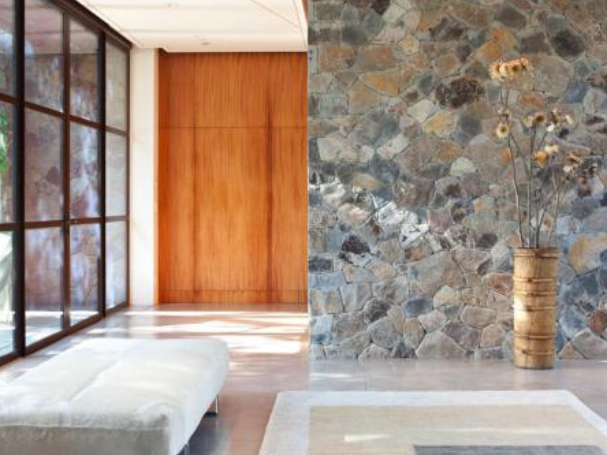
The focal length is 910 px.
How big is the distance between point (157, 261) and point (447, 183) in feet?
14.7

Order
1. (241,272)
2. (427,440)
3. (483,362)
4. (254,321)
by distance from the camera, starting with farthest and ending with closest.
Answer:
(241,272)
(254,321)
(483,362)
(427,440)

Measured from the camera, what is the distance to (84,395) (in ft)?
11.8

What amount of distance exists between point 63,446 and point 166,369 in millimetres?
758

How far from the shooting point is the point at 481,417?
4.63 metres

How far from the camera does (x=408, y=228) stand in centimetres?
641

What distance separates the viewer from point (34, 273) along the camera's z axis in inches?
270

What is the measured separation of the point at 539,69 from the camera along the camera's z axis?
6376 mm

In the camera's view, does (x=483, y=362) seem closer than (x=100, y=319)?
Yes

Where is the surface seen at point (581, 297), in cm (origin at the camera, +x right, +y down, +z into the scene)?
(195, 49, 635)

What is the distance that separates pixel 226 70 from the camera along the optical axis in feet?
33.2

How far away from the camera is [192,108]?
10144mm

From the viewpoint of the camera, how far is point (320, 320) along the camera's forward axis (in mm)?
6447

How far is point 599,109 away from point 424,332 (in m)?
1.99

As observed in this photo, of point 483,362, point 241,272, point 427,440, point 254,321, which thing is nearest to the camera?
point 427,440

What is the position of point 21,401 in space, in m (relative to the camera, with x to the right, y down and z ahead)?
(-1.08, 0.67, 3.54)

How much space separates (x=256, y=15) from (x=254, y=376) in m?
3.53

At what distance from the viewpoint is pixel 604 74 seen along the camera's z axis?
6.34m

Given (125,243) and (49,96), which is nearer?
(49,96)

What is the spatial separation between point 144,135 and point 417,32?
13.9 feet

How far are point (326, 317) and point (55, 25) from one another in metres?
3.23

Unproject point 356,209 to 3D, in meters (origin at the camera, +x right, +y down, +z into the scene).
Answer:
(0.37, -0.13, 6.42)
